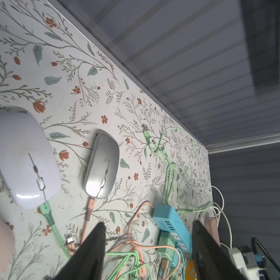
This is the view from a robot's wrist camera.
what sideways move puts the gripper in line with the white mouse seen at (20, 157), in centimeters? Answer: The lateral move that lines the hand up with the white mouse seen at (20, 157) is 14.5 cm left.
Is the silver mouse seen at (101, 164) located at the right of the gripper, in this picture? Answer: No.
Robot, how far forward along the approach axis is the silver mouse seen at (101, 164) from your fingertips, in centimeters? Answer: Counting only the direction the gripper points, the silver mouse seen at (101, 164) is ahead of the jaw tips by 15.9 cm.
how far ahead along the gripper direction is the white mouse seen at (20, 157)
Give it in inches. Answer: Moving straight along its axis, the tool tip reaches the level of the white mouse seen at (20, 157) after 3.5 in.
